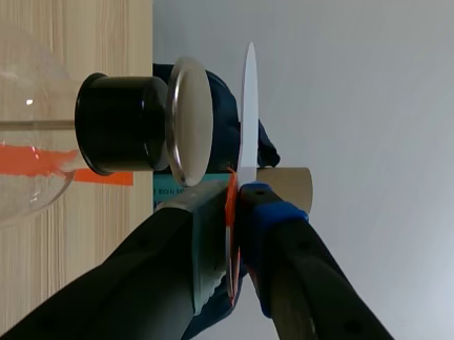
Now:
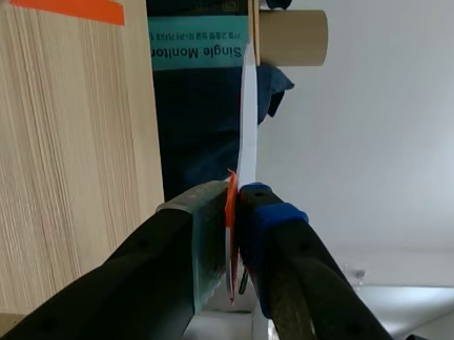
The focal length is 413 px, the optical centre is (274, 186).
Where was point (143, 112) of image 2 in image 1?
hidden
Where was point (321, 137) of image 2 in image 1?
hidden
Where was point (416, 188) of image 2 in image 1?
[409, 329]
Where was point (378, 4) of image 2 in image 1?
[357, 157]
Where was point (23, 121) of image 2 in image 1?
[38, 272]
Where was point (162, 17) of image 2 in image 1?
[165, 174]
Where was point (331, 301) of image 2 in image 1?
on the gripper
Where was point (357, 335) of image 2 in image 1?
on the gripper
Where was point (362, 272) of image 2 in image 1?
out of view
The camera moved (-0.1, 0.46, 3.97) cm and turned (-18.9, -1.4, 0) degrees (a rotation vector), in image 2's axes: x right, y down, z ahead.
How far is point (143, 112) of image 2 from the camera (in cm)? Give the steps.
Match in image 1: hidden, so can't triangulate
Depth by eye ≈ 45.1 cm
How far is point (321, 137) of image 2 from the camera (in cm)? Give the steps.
Match in image 1: hidden, so can't triangulate
Depth by eye ≈ 151.0 cm
